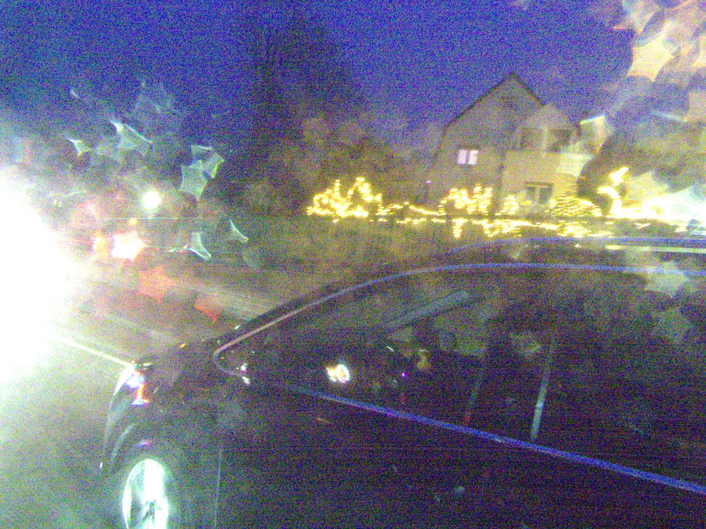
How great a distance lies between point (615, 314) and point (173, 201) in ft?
178

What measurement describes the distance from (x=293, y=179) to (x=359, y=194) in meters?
14.0

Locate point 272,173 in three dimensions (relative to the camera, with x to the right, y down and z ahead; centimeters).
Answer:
(-640, -694, 3479)

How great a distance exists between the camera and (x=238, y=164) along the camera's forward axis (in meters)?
34.6

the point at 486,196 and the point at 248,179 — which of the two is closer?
the point at 486,196

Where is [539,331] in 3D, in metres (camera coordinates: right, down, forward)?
(0.67, 0.23, 1.55)

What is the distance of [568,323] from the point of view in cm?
125

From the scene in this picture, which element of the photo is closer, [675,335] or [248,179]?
[675,335]

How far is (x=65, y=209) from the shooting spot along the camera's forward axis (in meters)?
73.9

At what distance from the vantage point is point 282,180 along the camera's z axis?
112 feet

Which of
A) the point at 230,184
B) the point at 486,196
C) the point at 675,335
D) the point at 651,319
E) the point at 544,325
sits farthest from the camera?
the point at 230,184

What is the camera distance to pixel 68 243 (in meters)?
17.7

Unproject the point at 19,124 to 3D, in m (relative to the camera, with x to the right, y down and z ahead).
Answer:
(-5.13, -2.08, 6.85)

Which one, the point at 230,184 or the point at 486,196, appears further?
the point at 230,184

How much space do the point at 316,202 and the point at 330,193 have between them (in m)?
0.82

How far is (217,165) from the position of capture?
3788 cm

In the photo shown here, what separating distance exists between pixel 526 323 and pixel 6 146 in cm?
3410

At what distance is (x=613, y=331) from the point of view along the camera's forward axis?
3.99ft

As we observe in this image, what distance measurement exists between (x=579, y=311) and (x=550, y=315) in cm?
8

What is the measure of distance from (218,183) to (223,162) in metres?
2.20

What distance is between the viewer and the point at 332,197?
730 inches

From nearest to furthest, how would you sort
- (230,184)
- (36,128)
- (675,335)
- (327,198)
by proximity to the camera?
(675,335) → (36,128) → (327,198) → (230,184)

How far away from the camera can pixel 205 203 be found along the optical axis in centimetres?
2498
